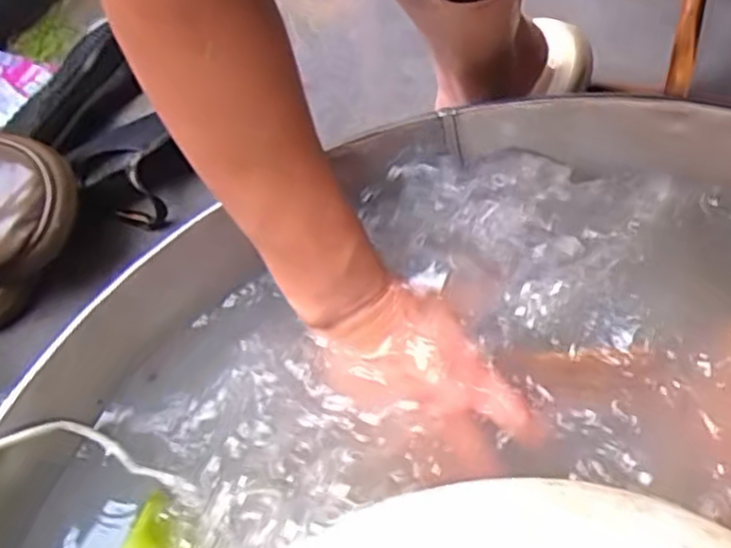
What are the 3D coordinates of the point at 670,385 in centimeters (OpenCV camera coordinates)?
(16.4, 5.9, 36.7)

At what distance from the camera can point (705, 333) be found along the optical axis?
377 millimetres

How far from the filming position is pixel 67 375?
41.1 centimetres

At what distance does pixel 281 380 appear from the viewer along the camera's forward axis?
0.401 metres

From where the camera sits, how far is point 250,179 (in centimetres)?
34.6

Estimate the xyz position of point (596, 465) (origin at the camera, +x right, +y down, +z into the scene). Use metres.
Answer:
(0.119, 0.097, 0.357)

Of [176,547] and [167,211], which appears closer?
[176,547]

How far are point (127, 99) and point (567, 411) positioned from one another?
1.928 feet

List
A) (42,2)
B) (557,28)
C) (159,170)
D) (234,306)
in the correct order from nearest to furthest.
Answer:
1. (234,306)
2. (557,28)
3. (159,170)
4. (42,2)

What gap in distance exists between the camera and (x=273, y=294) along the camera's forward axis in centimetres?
45.7

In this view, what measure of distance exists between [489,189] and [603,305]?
0.320 ft

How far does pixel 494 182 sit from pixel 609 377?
133mm

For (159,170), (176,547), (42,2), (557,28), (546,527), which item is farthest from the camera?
(42,2)

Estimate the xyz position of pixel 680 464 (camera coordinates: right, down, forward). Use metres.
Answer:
(0.157, 0.094, 0.343)

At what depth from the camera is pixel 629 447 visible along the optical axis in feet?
1.170

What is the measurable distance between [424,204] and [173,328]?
175mm

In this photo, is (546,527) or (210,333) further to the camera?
(210,333)

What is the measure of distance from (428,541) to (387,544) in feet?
0.062

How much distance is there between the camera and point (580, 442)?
1.200 ft

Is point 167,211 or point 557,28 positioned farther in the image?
point 167,211

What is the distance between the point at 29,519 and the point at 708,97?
0.660 meters

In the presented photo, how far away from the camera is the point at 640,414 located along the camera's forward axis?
364 mm

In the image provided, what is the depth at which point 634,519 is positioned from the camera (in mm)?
318
